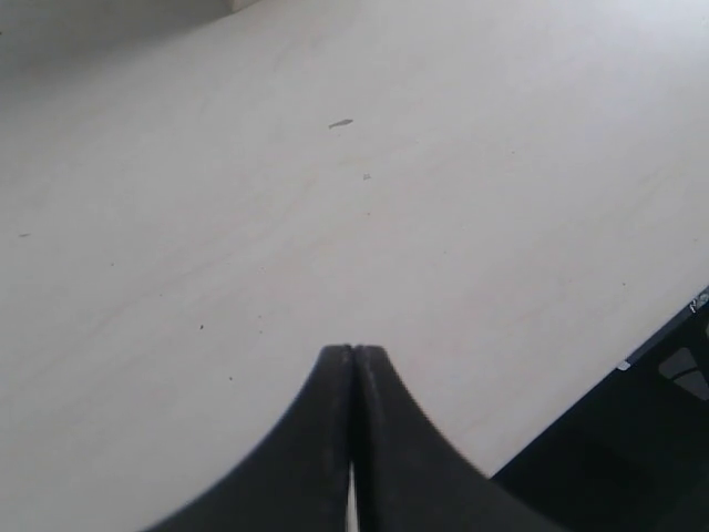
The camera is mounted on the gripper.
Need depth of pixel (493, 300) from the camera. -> About 314 mm
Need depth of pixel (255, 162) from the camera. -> About 282 mm
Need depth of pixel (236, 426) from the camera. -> About 275 mm
